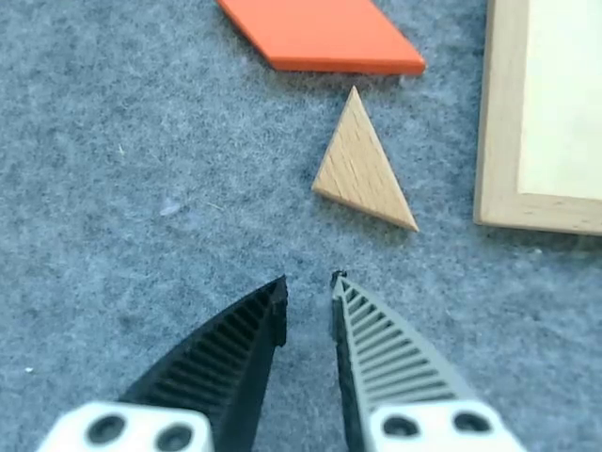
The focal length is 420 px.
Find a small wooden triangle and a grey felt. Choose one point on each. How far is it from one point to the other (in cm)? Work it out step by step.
Small wooden triangle: pixel (356, 176), depth ~ 12.9 cm
Grey felt: pixel (162, 155), depth ~ 14.8 cm
Difference across the image ~ 6.5 cm
Depth difference = 14.8 - 12.9 = 1.9 cm
Distance = sqrt(difference across the image**2 + depth difference**2) = sqrt(6.5**2 + 1.9**2) = 6.8 cm
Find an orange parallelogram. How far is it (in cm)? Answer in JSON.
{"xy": [302, 35], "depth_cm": 13.4}
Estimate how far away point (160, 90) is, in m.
0.151
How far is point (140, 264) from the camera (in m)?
0.145
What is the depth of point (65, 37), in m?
0.159
